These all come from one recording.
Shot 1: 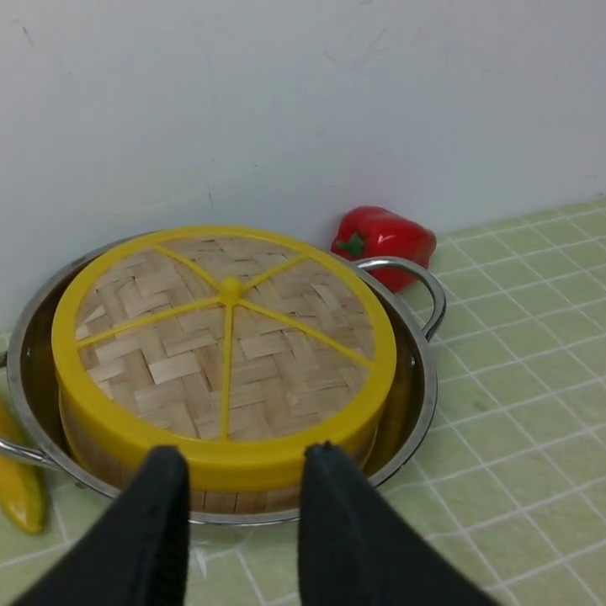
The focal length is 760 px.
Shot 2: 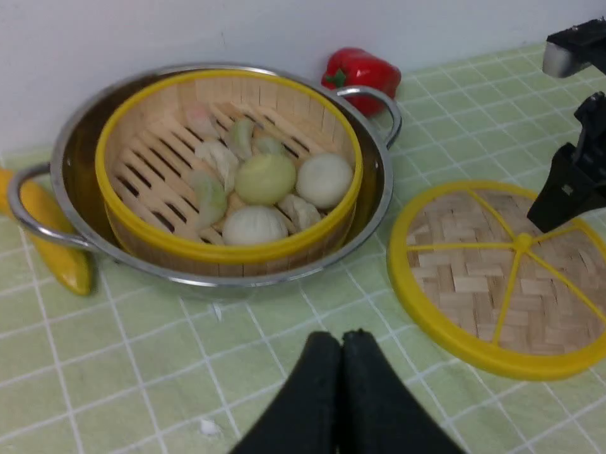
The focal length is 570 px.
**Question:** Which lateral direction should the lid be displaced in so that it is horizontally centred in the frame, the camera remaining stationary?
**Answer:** Left.

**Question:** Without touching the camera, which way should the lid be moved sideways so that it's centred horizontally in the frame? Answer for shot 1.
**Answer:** Right.

